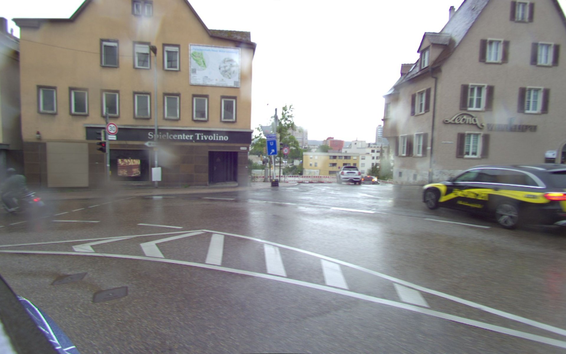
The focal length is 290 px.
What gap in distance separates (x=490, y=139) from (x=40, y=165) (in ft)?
95.8

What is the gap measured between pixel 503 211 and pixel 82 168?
20707mm

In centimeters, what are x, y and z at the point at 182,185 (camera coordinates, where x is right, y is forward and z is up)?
(-619, 1896, -61)

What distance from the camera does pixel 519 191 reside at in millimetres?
6481

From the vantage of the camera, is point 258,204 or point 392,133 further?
point 392,133

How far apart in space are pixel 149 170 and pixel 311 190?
10274mm

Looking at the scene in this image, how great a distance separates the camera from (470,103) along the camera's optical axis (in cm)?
2051

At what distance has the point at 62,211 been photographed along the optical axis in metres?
10.6

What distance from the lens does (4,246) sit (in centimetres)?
619

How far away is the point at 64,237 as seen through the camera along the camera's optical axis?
269 inches

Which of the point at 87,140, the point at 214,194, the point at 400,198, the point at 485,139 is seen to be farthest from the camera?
the point at 485,139

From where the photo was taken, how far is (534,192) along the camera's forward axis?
614 centimetres

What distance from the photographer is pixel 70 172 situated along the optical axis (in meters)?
18.0

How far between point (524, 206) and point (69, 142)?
21.3m

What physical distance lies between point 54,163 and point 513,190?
22.0 metres

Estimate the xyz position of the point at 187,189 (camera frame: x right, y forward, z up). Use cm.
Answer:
(-555, 1795, -82)

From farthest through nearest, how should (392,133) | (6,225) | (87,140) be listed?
(392,133) → (87,140) → (6,225)

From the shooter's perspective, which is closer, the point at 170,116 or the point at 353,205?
the point at 353,205

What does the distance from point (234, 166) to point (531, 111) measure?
70.3ft

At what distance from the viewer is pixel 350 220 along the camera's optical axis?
8028 millimetres

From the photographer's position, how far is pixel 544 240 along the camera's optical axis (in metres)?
5.70

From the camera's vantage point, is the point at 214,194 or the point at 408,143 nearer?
the point at 214,194

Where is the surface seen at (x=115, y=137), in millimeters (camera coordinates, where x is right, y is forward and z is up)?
(-8472, 15238, 1942)
